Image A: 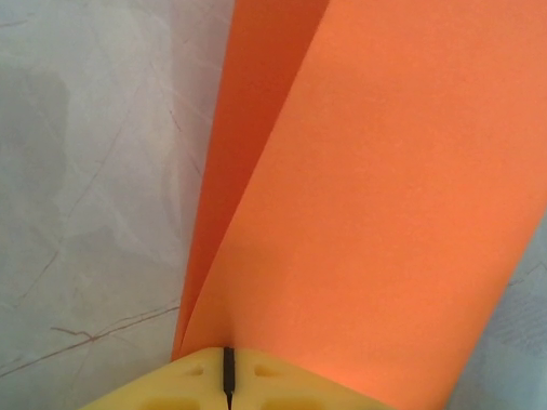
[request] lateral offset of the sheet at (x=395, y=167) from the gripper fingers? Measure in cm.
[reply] 4.2 centimetres to the right.
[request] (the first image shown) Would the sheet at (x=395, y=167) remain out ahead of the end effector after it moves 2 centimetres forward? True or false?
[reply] True.
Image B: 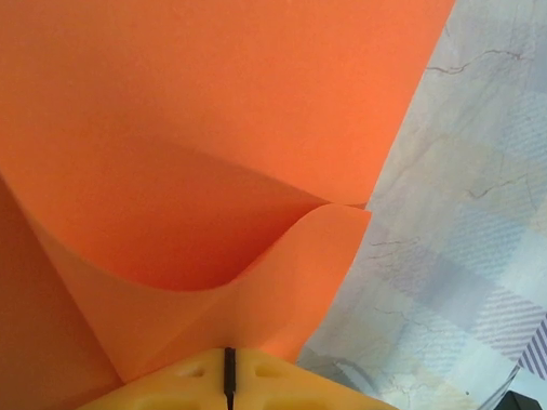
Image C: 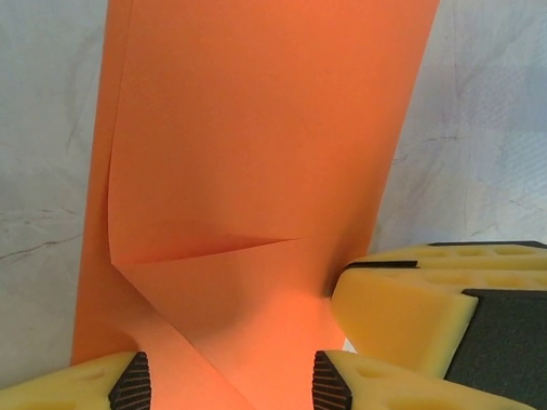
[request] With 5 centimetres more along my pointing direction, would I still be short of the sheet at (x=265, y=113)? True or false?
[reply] False.
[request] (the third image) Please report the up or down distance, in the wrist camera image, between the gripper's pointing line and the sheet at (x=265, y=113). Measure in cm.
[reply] 5.0 centimetres up.
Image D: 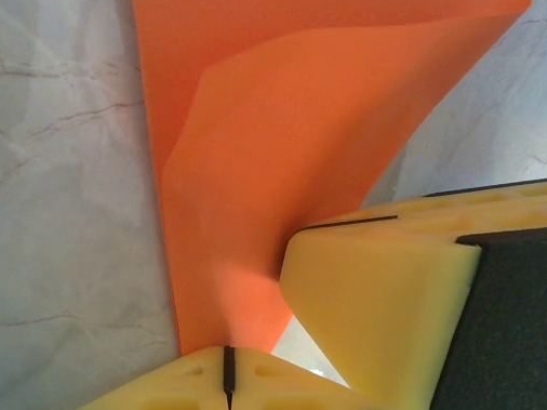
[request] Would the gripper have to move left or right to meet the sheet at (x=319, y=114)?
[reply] Right.
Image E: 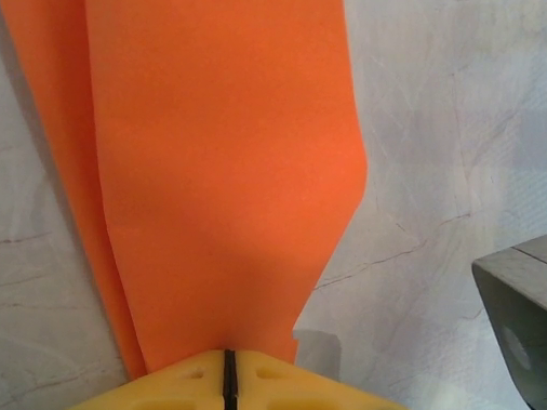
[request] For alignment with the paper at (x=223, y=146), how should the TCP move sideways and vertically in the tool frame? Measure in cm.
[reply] 0.1 centimetres to the left, 4.7 centimetres up.
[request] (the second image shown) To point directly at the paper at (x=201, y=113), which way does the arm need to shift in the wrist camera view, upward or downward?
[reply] Up.
